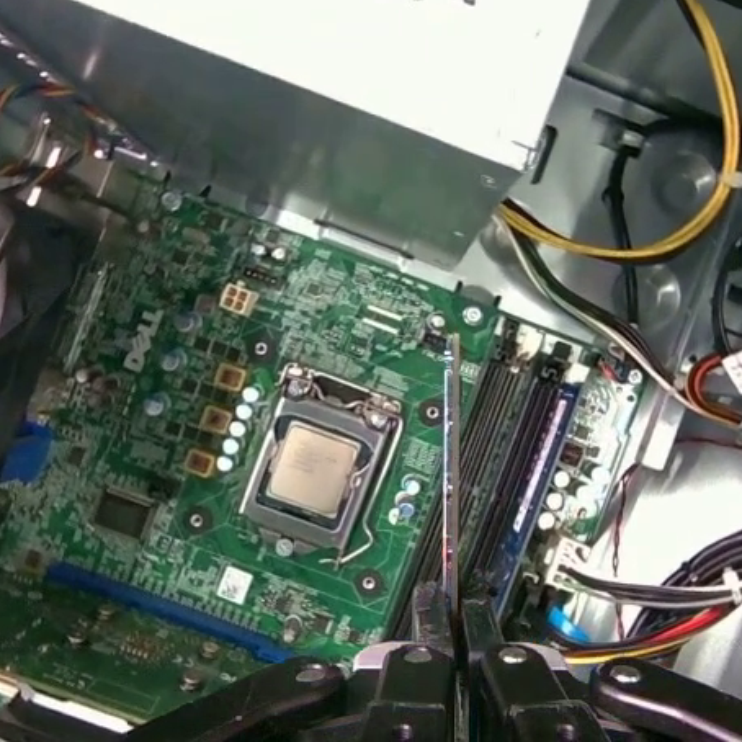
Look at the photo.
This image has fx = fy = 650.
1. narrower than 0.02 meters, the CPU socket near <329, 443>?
no
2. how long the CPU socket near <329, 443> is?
6.7 centimeters
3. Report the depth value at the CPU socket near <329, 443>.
26.0 centimeters
